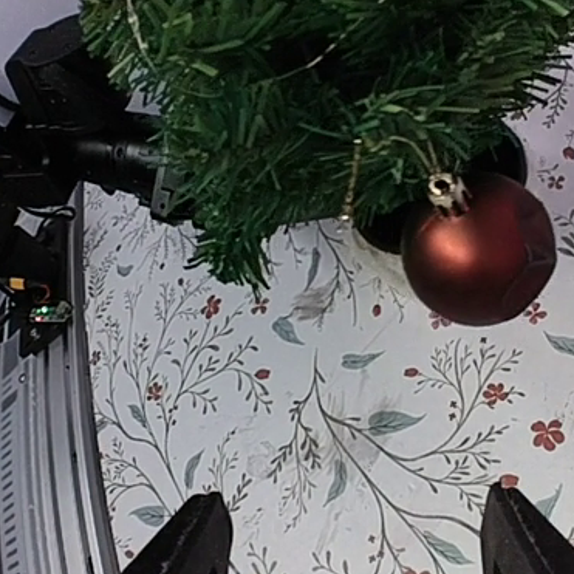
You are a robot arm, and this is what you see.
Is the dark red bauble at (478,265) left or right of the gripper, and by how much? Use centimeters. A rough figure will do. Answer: right 4 cm
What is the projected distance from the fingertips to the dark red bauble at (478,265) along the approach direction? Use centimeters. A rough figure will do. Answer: 9 cm
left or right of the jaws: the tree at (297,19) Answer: left
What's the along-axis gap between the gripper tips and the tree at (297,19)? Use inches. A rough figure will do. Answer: 4 in
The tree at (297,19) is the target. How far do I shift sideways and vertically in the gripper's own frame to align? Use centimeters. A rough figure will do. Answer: left 2 cm, then up 9 cm
